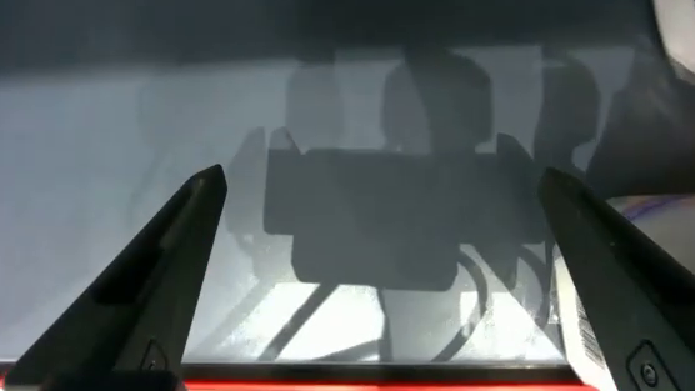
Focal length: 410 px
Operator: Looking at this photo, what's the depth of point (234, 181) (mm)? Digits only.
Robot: 178
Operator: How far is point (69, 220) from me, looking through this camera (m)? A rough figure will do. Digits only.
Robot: 0.18
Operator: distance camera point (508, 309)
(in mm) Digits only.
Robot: 169
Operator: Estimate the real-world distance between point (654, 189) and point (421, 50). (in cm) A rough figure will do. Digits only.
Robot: 11
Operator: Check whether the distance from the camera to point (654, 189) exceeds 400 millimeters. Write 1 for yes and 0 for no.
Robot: 0
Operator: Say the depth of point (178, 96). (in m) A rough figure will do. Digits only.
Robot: 0.18
